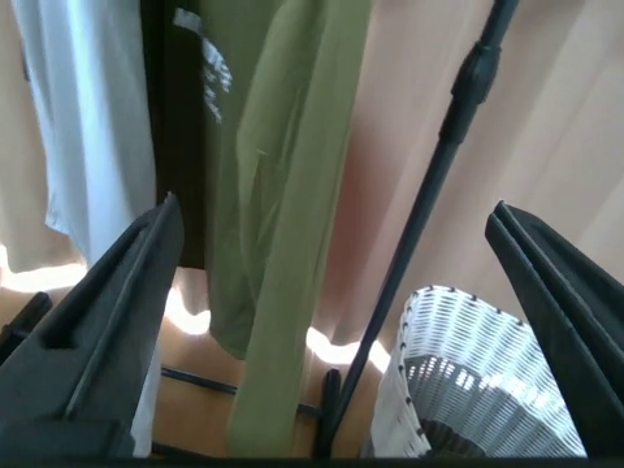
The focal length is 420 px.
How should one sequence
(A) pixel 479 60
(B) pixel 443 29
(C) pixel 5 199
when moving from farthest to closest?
(C) pixel 5 199 → (B) pixel 443 29 → (A) pixel 479 60

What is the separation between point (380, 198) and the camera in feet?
2.749

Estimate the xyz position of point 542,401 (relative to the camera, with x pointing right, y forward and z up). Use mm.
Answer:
(371, 680, -269)

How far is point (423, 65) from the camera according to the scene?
0.662m

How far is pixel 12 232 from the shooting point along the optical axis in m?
0.928

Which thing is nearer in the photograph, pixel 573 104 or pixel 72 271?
pixel 573 104

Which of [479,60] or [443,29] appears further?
[443,29]

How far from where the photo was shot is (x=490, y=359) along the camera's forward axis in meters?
0.724

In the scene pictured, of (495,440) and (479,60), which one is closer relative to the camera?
(479,60)

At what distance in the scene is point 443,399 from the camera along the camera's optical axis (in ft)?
2.558

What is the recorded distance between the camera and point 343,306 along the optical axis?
1067 mm

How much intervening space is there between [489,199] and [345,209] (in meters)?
0.285

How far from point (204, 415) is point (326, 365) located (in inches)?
12.05

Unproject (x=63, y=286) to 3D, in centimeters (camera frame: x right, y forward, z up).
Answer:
(-60.6, 101.2, -12.8)

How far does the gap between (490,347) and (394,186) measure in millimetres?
334

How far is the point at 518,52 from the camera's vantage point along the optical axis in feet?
2.130

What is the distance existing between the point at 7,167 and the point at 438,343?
0.883 m

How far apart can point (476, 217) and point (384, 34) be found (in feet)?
1.381

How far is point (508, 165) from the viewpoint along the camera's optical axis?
787 mm

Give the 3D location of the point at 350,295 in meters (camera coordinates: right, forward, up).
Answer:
(0.093, 1.039, -0.151)

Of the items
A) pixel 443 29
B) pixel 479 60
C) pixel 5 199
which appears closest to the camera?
pixel 479 60

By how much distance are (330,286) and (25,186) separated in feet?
2.252

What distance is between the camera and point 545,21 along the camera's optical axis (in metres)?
0.620
